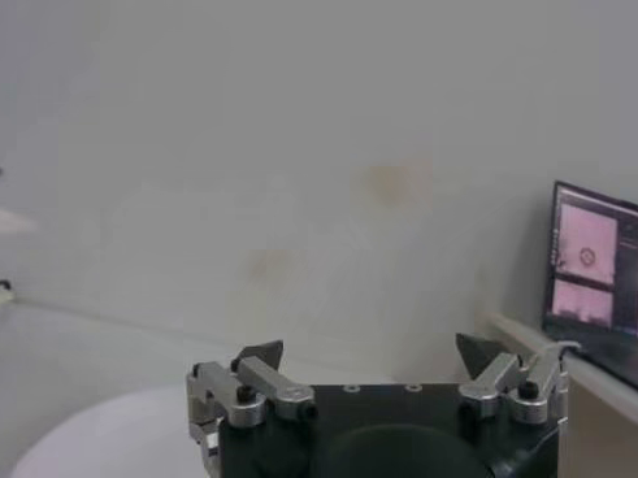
How far is point <47, 94> from me, looking through this camera in cm?
Close to 66.3 centimeters.
Camera-to-point <547, 317> range in cm?
Close to 64.7 centimeters.
Could you estimate how far point <91, 212> is from the camera in cm?
It's about 67.9 centimeters away.
Point <547, 317> and point <597, 269>: distance in cm?
About 13.2 centimeters.
distance camera point <224, 269>
(in cm)
70.4 centimeters.
